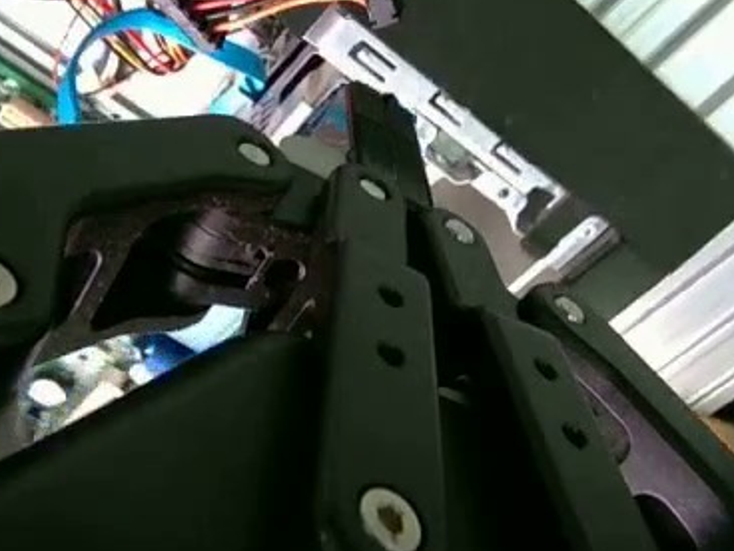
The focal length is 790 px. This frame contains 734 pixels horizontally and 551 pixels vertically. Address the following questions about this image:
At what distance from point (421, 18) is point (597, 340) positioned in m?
0.09

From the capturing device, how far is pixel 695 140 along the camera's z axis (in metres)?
0.20

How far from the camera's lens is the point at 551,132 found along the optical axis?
197 millimetres

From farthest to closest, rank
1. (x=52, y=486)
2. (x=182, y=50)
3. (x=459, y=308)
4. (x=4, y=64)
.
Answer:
1. (x=4, y=64)
2. (x=182, y=50)
3. (x=459, y=308)
4. (x=52, y=486)

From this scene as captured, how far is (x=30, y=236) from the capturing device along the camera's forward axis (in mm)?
77

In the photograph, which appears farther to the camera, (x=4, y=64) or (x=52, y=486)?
(x=4, y=64)

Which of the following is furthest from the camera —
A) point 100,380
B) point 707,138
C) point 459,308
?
point 100,380

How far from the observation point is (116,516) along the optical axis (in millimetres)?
63

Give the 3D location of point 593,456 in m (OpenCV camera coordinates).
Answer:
(0.024, 0.019, 0.087)

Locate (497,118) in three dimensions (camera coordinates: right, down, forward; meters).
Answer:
(0.032, -0.039, 0.194)

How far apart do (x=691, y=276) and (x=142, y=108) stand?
0.31 metres

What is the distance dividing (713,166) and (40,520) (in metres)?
0.19

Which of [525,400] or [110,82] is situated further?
[110,82]

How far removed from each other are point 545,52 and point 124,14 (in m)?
0.12

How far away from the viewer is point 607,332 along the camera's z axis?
0.13 m

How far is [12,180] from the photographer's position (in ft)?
0.27

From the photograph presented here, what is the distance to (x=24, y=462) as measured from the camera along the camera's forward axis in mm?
64

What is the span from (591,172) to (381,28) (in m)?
0.07

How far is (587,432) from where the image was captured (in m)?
0.09

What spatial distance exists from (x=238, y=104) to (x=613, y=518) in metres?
0.23

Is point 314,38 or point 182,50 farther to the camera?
point 182,50

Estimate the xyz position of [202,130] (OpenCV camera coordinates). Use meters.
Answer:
(-0.024, -0.021, 0.111)

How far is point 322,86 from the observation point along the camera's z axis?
22.3cm
